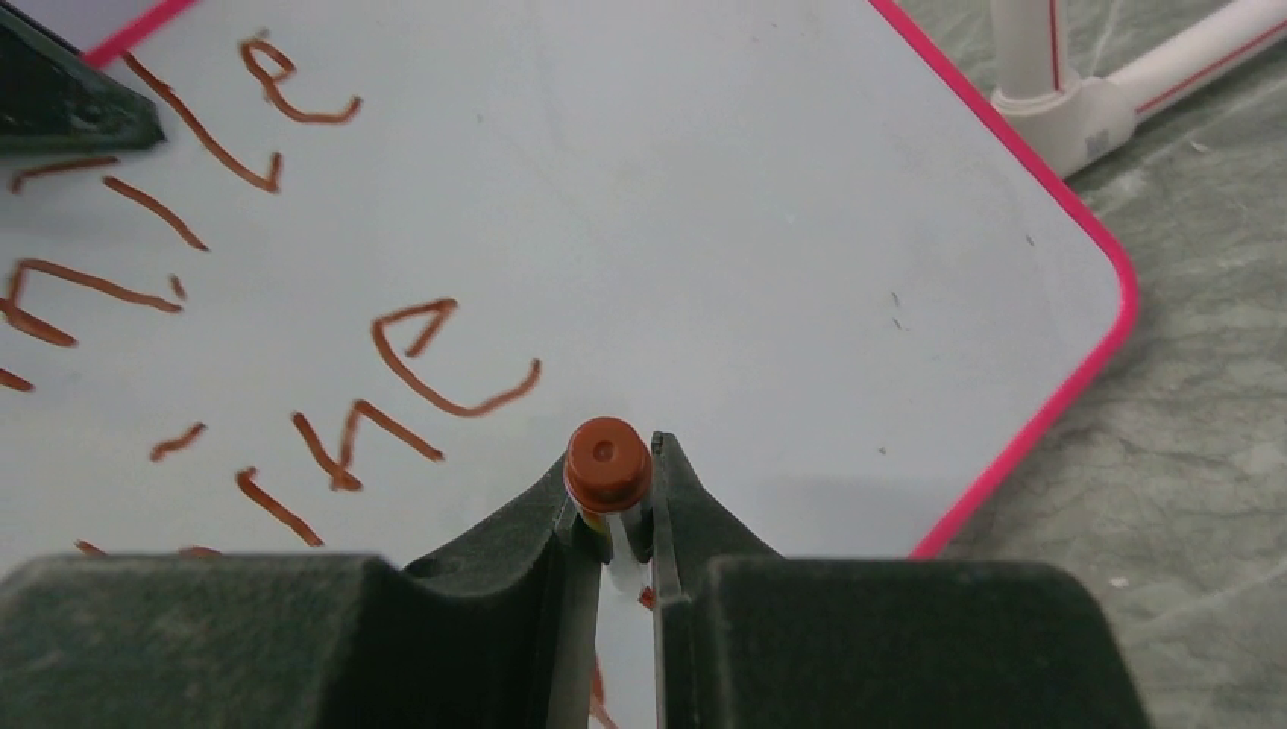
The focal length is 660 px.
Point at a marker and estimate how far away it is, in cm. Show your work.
Pixel: (609, 459)
Endpoints: (577, 506), (650, 506)
Size in the image = 650 − 577 = 73 px
True size ≈ 1.1 cm
Depth = focal length × true size / size in the image = 660 × 1.1 / 73 = 9.9 cm
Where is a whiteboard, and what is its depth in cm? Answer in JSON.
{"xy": [717, 224], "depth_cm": 20.4}
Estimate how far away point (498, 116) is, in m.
0.203
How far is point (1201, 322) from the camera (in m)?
0.229
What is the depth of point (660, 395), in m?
0.193
